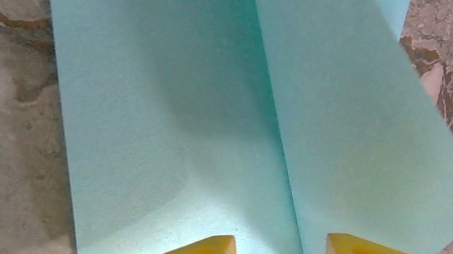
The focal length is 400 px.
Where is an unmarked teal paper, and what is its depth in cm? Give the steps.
Pixel: (175, 160)
Opposite edges: (63, 117), (271, 95)
Apparent size = sqrt((271 - 63)^2 + (117 - 95)^2) = 209 px
Actual size: about 5.0 cm
Distance = focal length * actual size / apparent size = 400 * 5.0 / 209 = 9.6 cm
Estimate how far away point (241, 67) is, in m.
0.098
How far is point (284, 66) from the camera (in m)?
0.101
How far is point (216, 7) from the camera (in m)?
0.088
